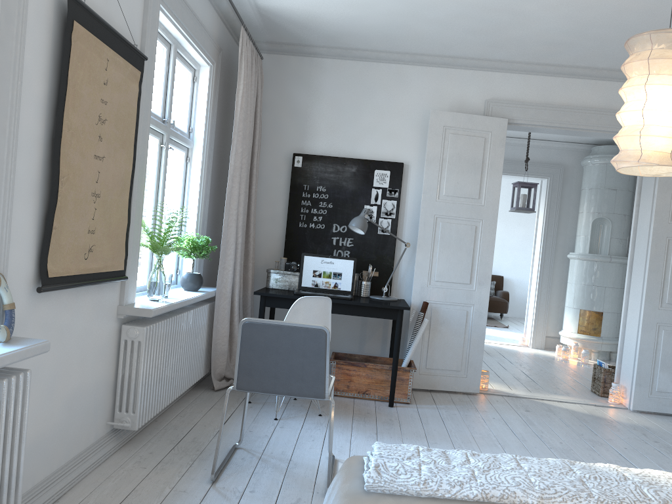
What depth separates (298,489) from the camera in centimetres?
275

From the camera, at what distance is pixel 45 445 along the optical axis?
7.87 feet

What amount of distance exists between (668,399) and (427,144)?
115 inches

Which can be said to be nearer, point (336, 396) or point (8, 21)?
point (8, 21)

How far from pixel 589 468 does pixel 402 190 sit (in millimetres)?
3564

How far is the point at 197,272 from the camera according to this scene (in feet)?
14.1

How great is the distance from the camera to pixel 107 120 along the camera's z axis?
2584 mm

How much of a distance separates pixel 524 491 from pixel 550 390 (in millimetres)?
4259

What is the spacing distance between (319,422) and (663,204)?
336cm

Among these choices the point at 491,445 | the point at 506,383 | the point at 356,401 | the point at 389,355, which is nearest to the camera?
the point at 491,445

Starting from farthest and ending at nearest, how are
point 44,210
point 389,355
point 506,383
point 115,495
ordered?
point 506,383 → point 389,355 → point 115,495 → point 44,210

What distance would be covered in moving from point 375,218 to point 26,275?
3213 mm

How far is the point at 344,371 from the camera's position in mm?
4469

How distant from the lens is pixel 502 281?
11674mm

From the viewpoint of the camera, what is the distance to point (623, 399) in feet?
16.7

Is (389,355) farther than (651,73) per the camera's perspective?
Yes

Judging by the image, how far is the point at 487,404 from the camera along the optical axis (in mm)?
4683

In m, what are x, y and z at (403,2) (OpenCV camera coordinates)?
(0.45, -1.74, 3.90)

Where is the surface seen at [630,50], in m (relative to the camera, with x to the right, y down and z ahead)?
(1.21, -0.87, 2.38)

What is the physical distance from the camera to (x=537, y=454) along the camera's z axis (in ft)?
11.8

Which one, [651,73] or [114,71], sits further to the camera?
[114,71]

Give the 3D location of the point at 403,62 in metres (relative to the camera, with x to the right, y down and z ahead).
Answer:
(0.58, -1.70, 4.95)

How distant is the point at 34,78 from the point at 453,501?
6.44 ft
